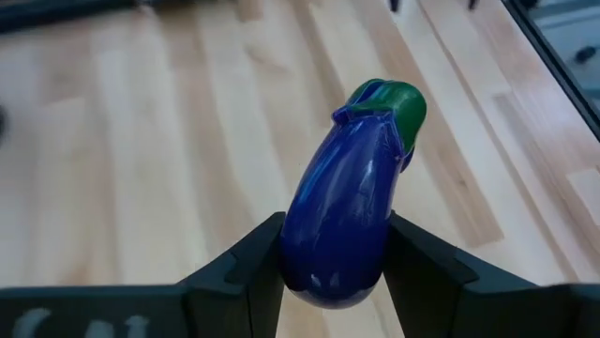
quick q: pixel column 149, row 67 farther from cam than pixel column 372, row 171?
Yes
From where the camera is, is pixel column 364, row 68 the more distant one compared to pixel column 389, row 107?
Yes
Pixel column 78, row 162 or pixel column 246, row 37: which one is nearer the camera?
Pixel column 78, row 162
